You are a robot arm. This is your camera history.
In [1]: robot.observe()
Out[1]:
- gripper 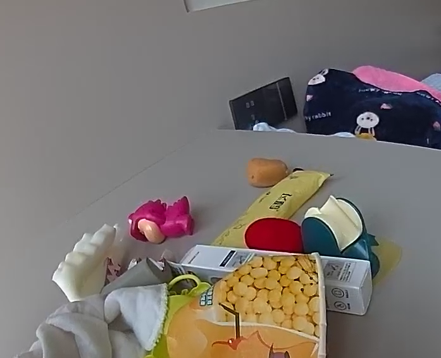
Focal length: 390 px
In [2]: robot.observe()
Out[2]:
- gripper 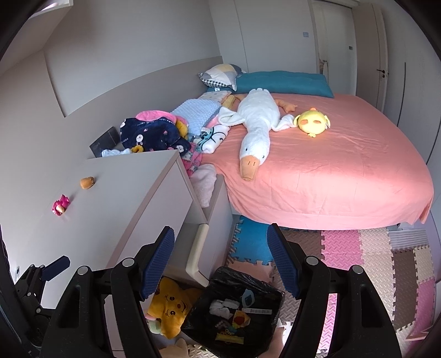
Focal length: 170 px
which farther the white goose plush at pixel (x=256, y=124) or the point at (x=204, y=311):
white goose plush at pixel (x=256, y=124)
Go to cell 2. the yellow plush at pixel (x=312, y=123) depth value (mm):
823
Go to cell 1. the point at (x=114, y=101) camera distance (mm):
561
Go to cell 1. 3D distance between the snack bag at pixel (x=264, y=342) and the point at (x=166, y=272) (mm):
124
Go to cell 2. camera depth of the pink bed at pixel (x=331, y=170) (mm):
663
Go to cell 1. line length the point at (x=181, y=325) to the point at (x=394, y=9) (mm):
1272
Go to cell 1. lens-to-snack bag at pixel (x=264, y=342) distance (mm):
190
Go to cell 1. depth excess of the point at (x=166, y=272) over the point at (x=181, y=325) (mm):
96
